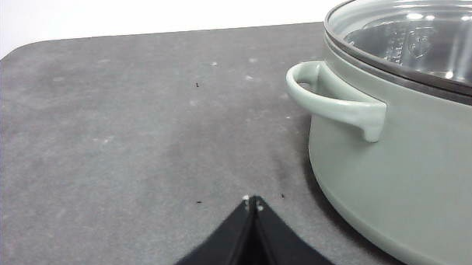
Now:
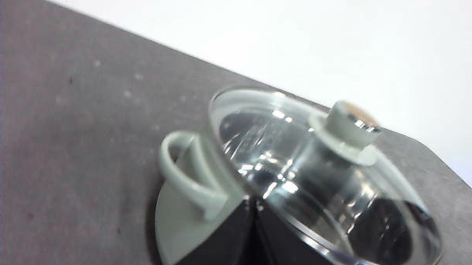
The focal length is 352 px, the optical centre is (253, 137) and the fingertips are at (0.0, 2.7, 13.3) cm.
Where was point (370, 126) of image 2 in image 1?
out of view
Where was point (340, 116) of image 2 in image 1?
out of view
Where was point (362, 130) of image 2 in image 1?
out of view
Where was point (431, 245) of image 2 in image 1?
out of view
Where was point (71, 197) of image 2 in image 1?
[228, 177]
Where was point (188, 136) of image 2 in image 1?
[313, 64]
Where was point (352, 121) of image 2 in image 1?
out of view
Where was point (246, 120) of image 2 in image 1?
[378, 38]
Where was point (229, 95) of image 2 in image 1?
[343, 10]
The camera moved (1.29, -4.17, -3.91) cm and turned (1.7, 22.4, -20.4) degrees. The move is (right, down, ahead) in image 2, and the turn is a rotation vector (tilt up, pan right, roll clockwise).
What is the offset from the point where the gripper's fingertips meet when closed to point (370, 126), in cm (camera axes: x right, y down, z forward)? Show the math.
In image 1: out of view, so can't triangulate
Estimated depth: about 28.9 cm
Right of the camera = (x - centre x) * depth / focal length = (370 - 253) * 28.9 / 352 = 9.6 cm
Down from the camera = (y - centre y) * depth / focal length = (126 - 137) * 28.9 / 352 = -0.9 cm
Offset = (right, down, depth) - fingertips = (9.6, -0.9, 28.9) - (0.0, 2.7, 13.3) = (9.6, -3.6, 15.6) cm
If I closed now, would that point be between the fingertips? no
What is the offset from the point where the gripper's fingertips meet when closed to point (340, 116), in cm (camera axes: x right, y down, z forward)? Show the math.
In image 1: out of view, so can't triangulate
Estimated depth: about 29.4 cm
Right of the camera = (x - centre x) * depth / focal length = (340 - 253) * 29.4 / 352 = 7.3 cm
Down from the camera = (y - centre y) * depth / focal length = (116 - 137) * 29.4 / 352 = -1.8 cm
Offset = (right, down, depth) - fingertips = (7.3, -1.8, 29.4) - (0.0, 2.7, 13.3) = (7.3, -4.5, 16.1) cm
If I closed now, would that point be between the fingertips? no
